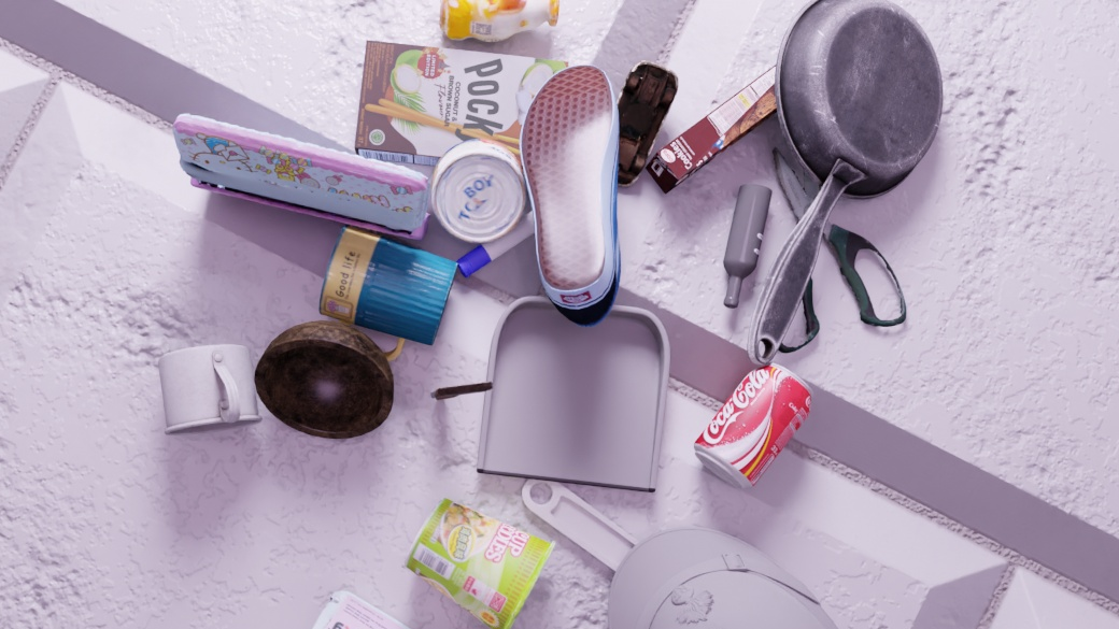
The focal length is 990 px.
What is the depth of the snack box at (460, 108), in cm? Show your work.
Opposite edges: (367, 42), (567, 65)
Real span across the line of sight ≈ 18.7 cm
Span in the image = √((567 - 367)² + (65 - 42)²) = 201 px
Depth = focal length × real span / span in the image = 990 × 18.7 / 201 = 92.1 cm
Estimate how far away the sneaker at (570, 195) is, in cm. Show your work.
Opposite edges: (571, 66), (575, 323)
Real span across the line of sight ≈ 22.5 cm
Span in the image = √((575 - 571)² + (323 - 66)²) = 257 px
Depth = focal length × real span / span in the image = 990 × 22.5 / 257 = 86.7 cm
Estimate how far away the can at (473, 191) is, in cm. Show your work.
Opposite edges: (478, 139), (478, 244)
Real span across the line of sight ≈ 9.4 cm
Span in the image = 244 - 139 = 105 px
Depth = focal length × real span / span in the image = 990 × 9.4 / 105 = 88.6 cm
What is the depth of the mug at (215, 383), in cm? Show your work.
Opposite edges: (162, 393), (254, 380)
Real span across the line of sight ≈ 8.1 cm
Span in the image = √((254 - 162)² + (393 - 380)²) = 93 px
Depth = focal length × real span / span in the image = 990 × 8.1 / 93 = 86.2 cm
